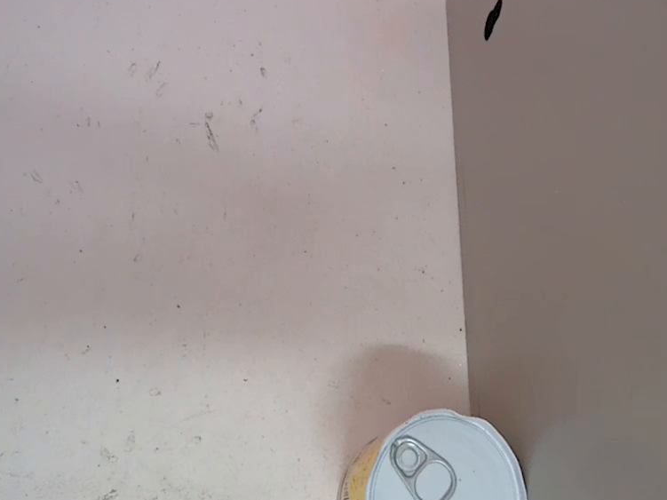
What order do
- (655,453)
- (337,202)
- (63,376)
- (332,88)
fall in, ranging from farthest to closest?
(332,88)
(337,202)
(63,376)
(655,453)

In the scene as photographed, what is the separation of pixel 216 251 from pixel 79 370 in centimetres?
8.4

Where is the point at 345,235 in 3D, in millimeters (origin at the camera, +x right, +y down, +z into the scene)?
(9, -6, 352)

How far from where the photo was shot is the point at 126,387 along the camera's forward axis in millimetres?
299

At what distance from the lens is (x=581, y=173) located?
0.241 m

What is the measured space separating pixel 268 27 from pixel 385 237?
14.2 cm

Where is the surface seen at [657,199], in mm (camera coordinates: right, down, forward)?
(111, -17, 193)

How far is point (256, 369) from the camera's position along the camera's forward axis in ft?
1.026

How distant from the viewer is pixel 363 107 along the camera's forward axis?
38.9 cm

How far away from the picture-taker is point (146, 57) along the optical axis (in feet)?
1.223

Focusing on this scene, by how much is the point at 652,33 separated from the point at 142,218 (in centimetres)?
25.1

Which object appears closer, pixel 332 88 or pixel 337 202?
pixel 337 202

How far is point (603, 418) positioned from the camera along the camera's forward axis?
0.678 feet

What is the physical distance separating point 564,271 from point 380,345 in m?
0.119

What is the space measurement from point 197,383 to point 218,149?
124 millimetres

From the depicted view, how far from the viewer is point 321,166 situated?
36.6 cm

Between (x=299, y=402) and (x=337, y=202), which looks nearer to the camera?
(x=299, y=402)

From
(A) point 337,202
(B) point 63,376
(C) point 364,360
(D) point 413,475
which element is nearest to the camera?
(D) point 413,475

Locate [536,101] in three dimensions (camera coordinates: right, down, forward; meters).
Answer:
(0.100, -0.066, 0.287)

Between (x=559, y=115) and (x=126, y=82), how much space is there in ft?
0.765

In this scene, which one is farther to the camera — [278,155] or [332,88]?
[332,88]

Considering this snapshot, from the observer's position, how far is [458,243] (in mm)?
364

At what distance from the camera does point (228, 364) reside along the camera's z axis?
12.26 inches
